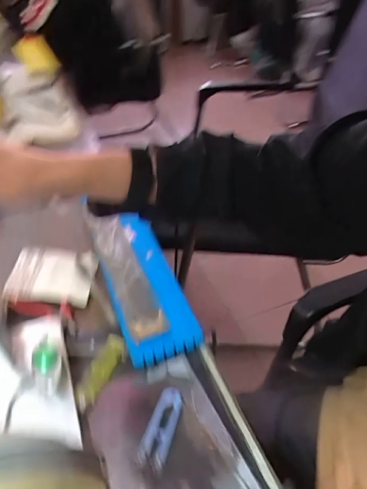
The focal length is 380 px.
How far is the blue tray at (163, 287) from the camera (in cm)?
48.4
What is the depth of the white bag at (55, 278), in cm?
47.8
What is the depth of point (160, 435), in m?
0.354
